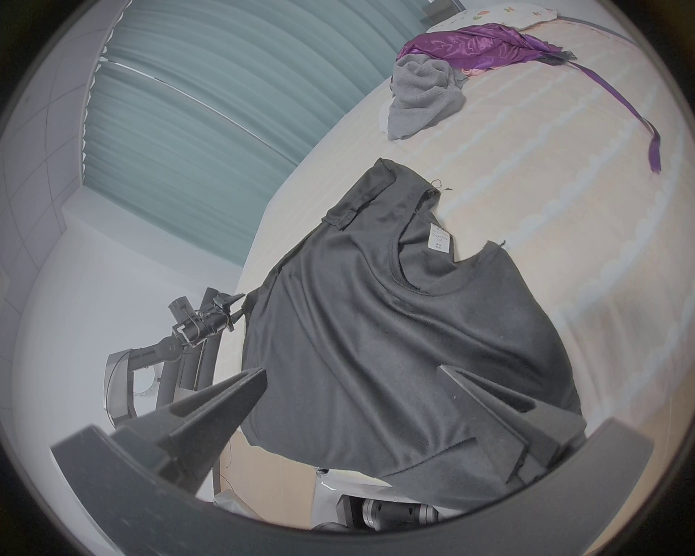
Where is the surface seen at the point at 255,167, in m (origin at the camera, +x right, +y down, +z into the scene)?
(-0.804, -0.972, 1.400)

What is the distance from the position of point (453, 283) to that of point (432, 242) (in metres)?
0.04

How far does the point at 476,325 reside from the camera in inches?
4.85

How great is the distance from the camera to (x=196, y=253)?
6.695 ft

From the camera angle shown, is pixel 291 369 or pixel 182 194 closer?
pixel 291 369

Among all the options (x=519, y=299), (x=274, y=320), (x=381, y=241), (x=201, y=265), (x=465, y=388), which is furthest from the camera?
(x=201, y=265)

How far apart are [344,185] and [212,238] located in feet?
7.67

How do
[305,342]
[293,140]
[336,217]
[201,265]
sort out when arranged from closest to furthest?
[305,342] → [336,217] → [293,140] → [201,265]

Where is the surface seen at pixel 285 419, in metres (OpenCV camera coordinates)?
(-0.095, 0.218, 0.240)

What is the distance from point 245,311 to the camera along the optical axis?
21.63 inches

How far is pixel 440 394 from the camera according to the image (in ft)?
0.40

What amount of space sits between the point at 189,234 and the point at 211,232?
0.36 m

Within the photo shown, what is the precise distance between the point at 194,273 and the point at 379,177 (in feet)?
8.45

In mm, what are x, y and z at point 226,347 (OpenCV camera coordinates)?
(-485, 280, 649)

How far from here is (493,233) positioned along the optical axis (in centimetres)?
14.3

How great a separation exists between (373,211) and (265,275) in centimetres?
44.7

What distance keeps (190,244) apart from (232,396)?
2.87 meters

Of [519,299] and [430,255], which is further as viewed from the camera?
[430,255]

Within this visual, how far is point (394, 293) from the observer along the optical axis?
0.20m

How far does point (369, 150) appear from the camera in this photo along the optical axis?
40.6cm

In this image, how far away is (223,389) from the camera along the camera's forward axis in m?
0.06

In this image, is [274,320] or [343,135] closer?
[274,320]

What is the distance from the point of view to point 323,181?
21.90 inches
